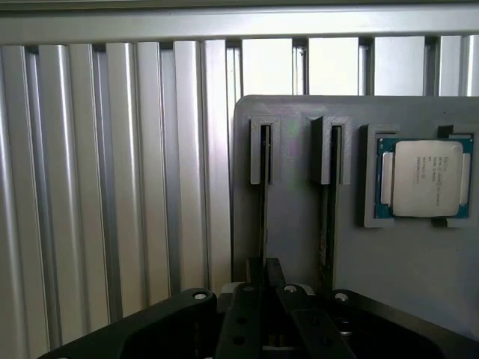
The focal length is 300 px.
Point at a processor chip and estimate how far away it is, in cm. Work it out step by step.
Position in the image: (428, 166)
Edge pixels: (425, 216), (429, 141)
Size in the image = sqrt((429 - 425)^2 + (216 - 141)^2) = 75 px
Physical size ≈ 4.2 cm
Distance = focal length * physical size / size in the image = 300 * 4.2 / 75 = 16.8 cm
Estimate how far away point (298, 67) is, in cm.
17.9
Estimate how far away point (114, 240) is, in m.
0.186
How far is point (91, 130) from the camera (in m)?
0.179
